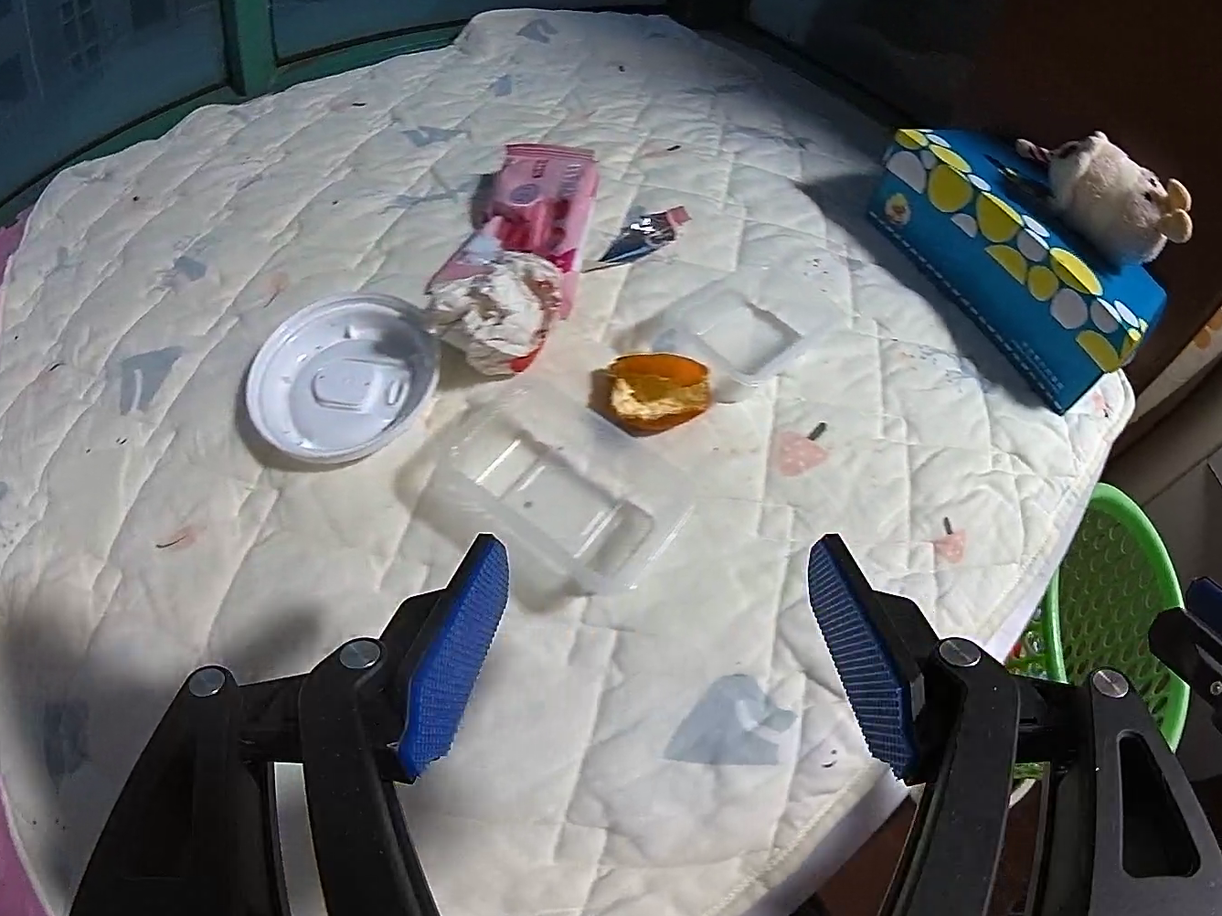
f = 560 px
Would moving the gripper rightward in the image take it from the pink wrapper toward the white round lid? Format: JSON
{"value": "no"}
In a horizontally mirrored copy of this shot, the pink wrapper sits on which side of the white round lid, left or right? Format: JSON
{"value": "left"}
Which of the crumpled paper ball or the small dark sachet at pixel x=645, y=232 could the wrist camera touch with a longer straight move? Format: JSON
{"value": "the small dark sachet"}
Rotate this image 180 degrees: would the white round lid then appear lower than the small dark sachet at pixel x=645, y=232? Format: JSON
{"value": "no"}
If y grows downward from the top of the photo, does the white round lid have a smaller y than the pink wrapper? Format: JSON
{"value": "no"}
